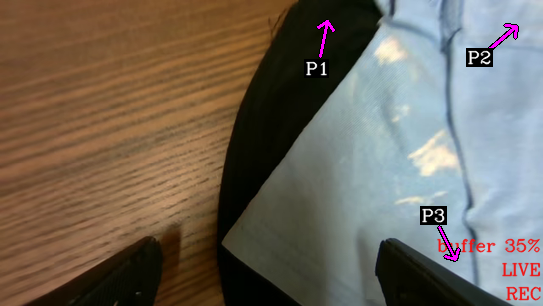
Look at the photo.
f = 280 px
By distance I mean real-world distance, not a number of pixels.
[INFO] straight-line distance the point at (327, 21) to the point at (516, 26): 10.0 centimetres
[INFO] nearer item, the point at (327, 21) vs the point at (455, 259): The point at (455, 259)
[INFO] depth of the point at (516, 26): 14.3 centimetres
